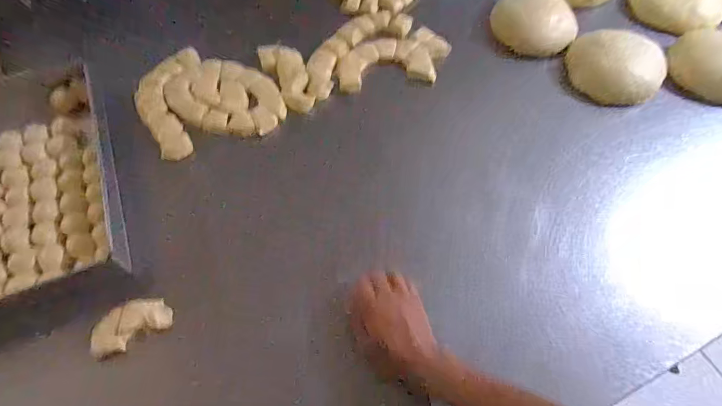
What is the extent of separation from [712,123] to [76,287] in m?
1.15

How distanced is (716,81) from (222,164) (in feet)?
3.18

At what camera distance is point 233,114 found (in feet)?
2.33

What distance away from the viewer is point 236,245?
2.127ft

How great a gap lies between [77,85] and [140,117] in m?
0.13

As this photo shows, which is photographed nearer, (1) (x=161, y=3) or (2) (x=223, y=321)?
(2) (x=223, y=321)

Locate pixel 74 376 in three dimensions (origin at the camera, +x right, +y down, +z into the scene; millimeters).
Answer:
(-359, 217, 504)

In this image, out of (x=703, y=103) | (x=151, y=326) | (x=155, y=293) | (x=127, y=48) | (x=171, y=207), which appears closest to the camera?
(x=151, y=326)

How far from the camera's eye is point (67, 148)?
0.64 meters

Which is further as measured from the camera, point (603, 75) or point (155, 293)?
point (603, 75)

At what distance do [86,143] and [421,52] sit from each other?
618 millimetres

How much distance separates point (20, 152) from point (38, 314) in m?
0.29

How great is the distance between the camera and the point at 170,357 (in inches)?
22.06

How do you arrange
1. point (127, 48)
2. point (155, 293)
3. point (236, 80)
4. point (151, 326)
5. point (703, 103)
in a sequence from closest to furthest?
point (151, 326) < point (155, 293) < point (236, 80) < point (703, 103) < point (127, 48)

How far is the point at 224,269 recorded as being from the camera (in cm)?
63.0

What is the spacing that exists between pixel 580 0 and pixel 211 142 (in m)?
0.88

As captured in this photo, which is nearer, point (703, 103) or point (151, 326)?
point (151, 326)

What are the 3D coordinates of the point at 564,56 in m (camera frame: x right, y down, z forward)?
(0.415, -0.299, 0.823)

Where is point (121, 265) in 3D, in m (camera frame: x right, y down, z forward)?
(-0.337, 0.088, 0.569)

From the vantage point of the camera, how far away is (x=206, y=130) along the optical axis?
0.69m

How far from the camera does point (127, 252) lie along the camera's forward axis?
58.3 cm

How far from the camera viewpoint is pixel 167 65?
2.468 ft

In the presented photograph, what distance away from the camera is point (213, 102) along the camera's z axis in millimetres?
723
